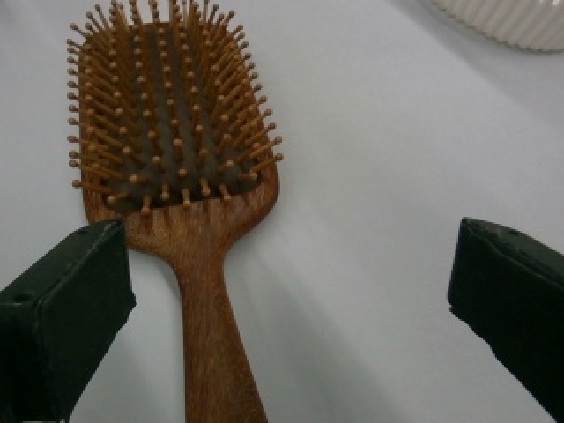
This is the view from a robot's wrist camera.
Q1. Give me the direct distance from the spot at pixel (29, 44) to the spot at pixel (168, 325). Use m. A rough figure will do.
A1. 0.18 m.

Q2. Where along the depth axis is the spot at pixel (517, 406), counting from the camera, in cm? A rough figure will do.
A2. 15 cm.

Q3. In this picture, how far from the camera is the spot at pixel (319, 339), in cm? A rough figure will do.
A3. 15 cm.

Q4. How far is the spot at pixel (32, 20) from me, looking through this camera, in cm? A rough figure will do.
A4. 21 cm.

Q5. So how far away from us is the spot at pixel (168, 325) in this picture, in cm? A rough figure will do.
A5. 15 cm.

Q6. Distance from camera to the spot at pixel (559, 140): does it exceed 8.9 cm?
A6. Yes.

